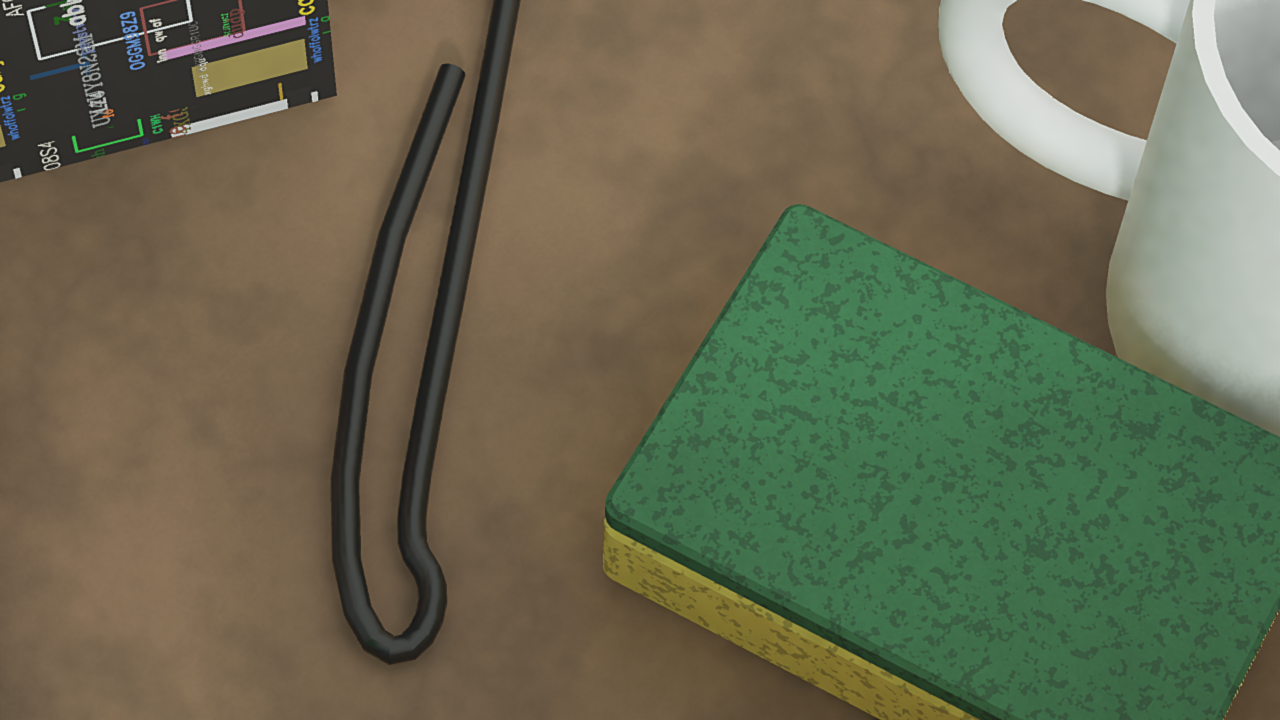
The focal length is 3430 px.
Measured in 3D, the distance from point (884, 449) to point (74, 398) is 5.1 inches.
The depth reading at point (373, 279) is 21.6 inches.
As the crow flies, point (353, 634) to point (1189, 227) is 5.5 inches.
